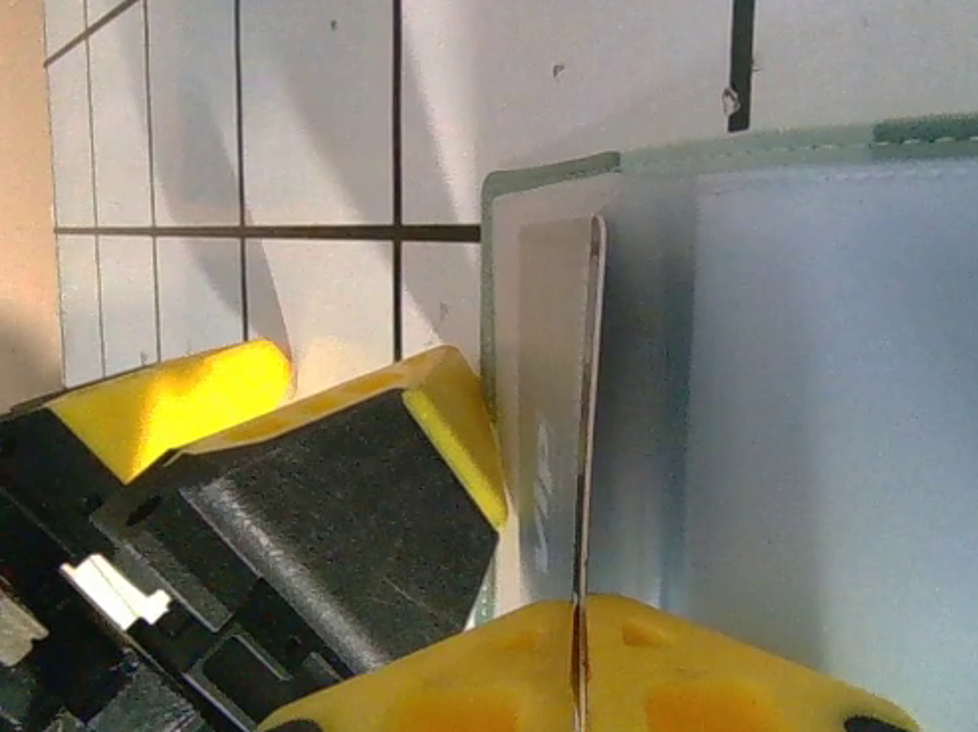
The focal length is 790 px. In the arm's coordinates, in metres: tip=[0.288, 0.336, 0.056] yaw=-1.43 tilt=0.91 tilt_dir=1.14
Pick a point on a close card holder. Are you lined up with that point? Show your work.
Close card holder: at (879, 401)
Spot straight below the gripper: (768, 566)
Error right in the image ≈ 0.017 m
Error up in the image ≈ 0.026 m
Image right, in the arm's axes = (cos(yaw), sin(yaw)) = (cos(-1.43), sin(-1.43)) = (0.140, -0.990)
Image up, in the arm's axes = (-sin(yaw), cos(yaw)) = (0.990, 0.140)
Move = error right × image right + error up × image up = 0.017 × (0.140, -0.990) + 0.026 × (0.990, 0.140) = (0.028, -0.013) m
Target = tip + move = (0.288, 0.336) + (0.028, -0.013) = (0.316, 0.323) m
Distance to move = √(0.028² + (-0.013)²) = 0.031 m
Lined up (within 0.02 m)? 0.031 ≥ 0.02, so no
